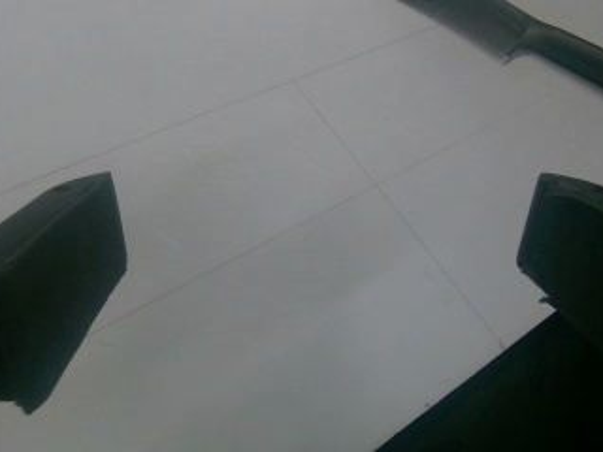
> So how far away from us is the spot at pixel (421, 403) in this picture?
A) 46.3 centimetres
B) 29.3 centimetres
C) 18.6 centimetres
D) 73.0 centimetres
C
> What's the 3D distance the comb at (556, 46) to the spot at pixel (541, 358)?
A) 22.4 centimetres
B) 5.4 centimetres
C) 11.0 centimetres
A
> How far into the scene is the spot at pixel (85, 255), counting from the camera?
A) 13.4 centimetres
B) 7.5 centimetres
B
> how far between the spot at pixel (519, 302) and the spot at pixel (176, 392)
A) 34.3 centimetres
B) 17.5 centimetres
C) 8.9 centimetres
B
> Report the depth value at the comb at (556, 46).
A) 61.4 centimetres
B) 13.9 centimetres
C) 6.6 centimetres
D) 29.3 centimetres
D
